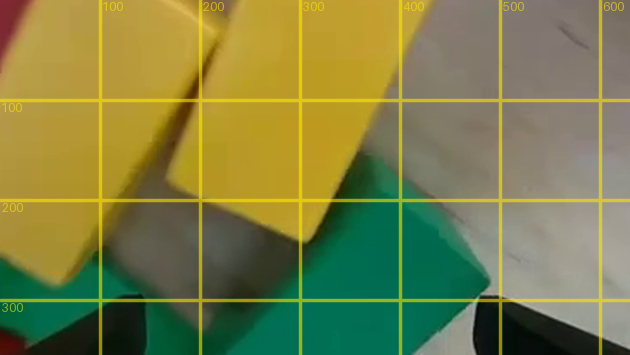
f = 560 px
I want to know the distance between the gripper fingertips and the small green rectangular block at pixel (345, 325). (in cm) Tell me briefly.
I'd put it at 0.9 centimetres.

